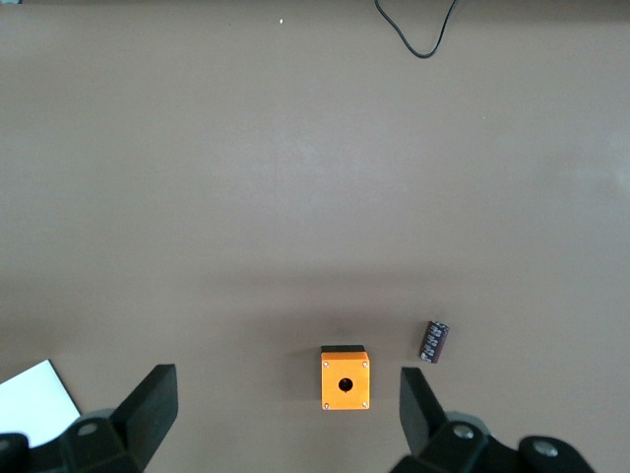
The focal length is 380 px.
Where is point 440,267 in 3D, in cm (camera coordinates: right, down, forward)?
(20.0, 4.8, 61.9)

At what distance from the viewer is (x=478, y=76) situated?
0.594 meters

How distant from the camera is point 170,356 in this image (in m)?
0.629

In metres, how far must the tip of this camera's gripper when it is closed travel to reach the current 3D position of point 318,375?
0.499

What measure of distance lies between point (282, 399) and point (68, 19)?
0.693 metres

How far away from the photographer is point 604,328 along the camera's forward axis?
629 millimetres

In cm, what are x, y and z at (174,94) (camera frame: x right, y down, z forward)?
(-22.4, -22.6, 59.5)

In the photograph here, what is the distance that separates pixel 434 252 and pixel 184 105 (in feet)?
1.514

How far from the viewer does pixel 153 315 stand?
0.624m

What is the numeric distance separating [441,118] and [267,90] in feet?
0.912

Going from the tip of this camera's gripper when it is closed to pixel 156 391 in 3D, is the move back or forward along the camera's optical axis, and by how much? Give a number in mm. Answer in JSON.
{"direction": "back", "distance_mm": 34}

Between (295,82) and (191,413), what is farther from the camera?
(191,413)

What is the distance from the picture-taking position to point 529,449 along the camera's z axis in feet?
0.315

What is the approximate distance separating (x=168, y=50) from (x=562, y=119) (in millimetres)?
630

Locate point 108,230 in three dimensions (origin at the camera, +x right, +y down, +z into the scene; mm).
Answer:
(-337, -13, 612)

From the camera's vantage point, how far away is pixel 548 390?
0.637 metres

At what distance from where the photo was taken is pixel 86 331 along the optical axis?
0.626m

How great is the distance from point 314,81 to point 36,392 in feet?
2.135

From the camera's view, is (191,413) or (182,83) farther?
(191,413)

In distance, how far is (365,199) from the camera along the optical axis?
2.000ft

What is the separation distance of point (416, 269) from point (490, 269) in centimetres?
12.1

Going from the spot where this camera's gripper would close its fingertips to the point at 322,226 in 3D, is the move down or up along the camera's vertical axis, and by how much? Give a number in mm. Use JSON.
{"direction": "up", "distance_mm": 79}

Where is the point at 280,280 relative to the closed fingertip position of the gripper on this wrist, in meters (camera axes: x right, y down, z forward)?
(-0.050, 0.009, 0.456)

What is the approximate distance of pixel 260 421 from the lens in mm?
639
